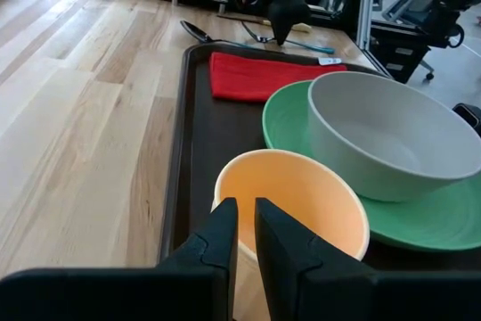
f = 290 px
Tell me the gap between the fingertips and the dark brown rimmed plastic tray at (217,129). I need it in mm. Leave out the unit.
244
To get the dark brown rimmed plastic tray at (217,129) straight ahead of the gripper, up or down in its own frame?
down
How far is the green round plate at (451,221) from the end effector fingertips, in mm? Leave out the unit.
265
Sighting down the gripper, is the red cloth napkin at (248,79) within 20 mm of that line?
No.
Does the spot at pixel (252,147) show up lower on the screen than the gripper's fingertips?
No.
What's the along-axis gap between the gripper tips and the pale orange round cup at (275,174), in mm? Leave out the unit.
81
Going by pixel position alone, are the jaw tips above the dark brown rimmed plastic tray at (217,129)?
No.
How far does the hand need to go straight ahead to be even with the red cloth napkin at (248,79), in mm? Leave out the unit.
353
